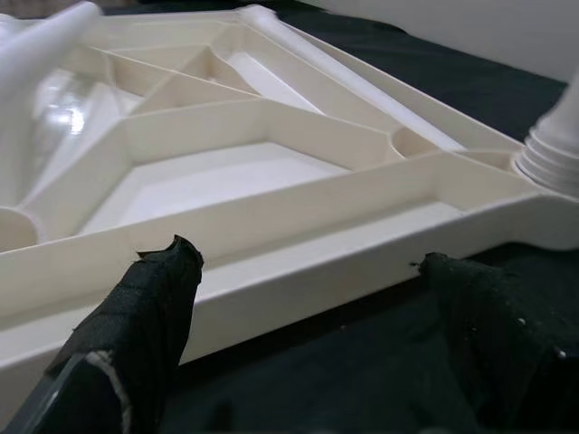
<question>i need the depth for the surface at <264, 324>
In cm, please. Format: JSON</question>
<answer>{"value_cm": 14.8}</answer>
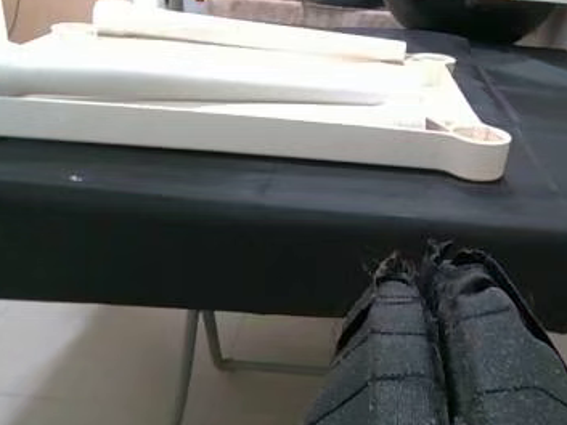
<question>i need the depth for the surface at <238, 4>
In cm, please. Format: JSON</question>
<answer>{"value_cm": 161.0}</answer>
